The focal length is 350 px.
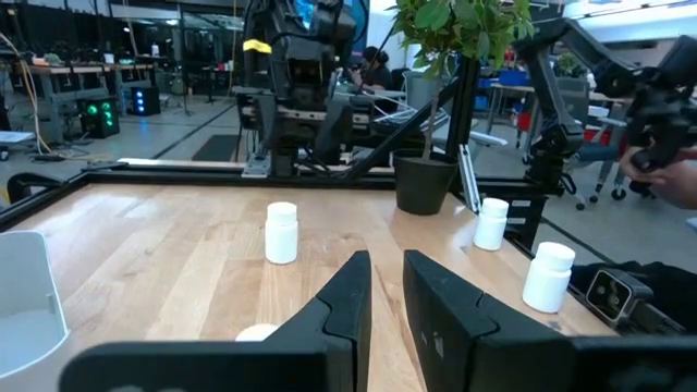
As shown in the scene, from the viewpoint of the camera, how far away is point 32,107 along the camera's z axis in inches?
150.55

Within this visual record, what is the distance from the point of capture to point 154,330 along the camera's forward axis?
1.078 feet

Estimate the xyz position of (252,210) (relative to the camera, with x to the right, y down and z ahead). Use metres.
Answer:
(-0.170, 0.018, 0.607)

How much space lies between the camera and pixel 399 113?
3.674ft

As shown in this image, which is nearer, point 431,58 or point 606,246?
point 431,58

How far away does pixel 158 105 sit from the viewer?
513.9 centimetres

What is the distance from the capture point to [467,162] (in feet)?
2.400

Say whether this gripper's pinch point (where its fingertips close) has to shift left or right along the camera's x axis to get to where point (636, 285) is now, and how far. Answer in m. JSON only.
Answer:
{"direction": "right", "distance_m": 0.287}

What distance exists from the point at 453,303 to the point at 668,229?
11.699 feet

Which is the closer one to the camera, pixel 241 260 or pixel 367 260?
pixel 367 260

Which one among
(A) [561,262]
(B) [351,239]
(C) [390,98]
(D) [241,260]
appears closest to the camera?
(A) [561,262]

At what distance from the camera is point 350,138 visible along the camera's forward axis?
494 millimetres

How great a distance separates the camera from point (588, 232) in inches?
99.28

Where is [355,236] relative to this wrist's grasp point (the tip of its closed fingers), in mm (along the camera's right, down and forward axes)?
(-4, 37, 436)

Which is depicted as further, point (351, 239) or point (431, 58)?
point (431, 58)

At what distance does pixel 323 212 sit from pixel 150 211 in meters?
0.284

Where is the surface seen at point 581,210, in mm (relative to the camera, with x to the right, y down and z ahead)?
(1927, 86, 2935)

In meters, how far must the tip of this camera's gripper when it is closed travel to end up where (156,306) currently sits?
0.339

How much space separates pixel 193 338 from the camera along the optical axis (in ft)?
1.061

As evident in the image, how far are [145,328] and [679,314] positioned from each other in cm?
52.4

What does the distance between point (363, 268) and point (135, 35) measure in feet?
19.158

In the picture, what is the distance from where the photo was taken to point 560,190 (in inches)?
31.08

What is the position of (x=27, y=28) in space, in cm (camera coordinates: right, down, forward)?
(-343.9, -182.5, 372.2)

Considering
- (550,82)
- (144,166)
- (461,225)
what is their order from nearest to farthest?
(461,225), (550,82), (144,166)

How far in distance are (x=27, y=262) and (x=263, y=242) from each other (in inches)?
9.91

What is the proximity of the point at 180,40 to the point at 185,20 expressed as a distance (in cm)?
27.8

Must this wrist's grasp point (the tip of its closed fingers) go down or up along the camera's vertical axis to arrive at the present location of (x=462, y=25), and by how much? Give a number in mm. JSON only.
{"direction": "up", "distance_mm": 285}
